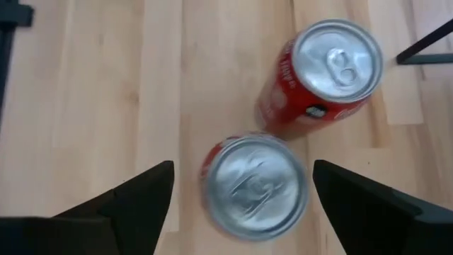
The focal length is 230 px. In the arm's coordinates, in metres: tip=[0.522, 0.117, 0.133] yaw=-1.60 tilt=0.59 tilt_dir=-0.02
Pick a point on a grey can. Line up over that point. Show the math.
Grey can: pixel (253, 180)
Going straight down, the gripper lands at: (245, 169)
Error right in the picture ≈ 0.004 m
Error up in the picture ≈ -0.006 m
Picture right, in the arm's axes = (cos(yaw), sin(yaw)) = (cos(-1.60), sin(-1.60)) = (-0.029, -1.000)
Picture up, in the arm's axes = (-sin(yaw), cos(yaw)) = (1.000, -0.029)
Move = error right × picture right + error up × picture up = 0.004 × (-0.029, -1.000) + (-0.006) × (1.000, -0.029) = (-0.006, -0.004) m
Goal = tip + move = (0.522, 0.117) + (-0.006, -0.004) = (0.516, 0.113) m
Distance to move = √((-0.006)² + (-0.004)²) = 0.007 m
Lined up already (within 0.02 m)? 0.007 < 0.02, so yes
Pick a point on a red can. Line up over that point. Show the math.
Red can: pixel (321, 84)
Going straight down, the gripper lands at: (245, 169)
Error right in the picture ≈ 0.046 m
Error up in the picture ≈ 0.049 m
Picture right, in the arm's axes = (cos(yaw), sin(yaw)) = (cos(-1.60), sin(-1.60)) = (-0.029, -1.000)
Picture up, in the arm's axes = (-sin(yaw), cos(yaw)) = (1.000, -0.029)
Move = error right × picture right + error up × picture up = 0.046 × (-0.029, -1.000) + 0.049 × (1.000, -0.029) = (0.048, -0.047) m
Goal = tip + move = (0.522, 0.117) + (0.048, -0.047) = (0.570, 0.070) m
Distance to move = √(0.048² + (-0.047)²) = 0.067 m
Lined up already (within 0.02 m)? 0.067 ≥ 0.02, so no
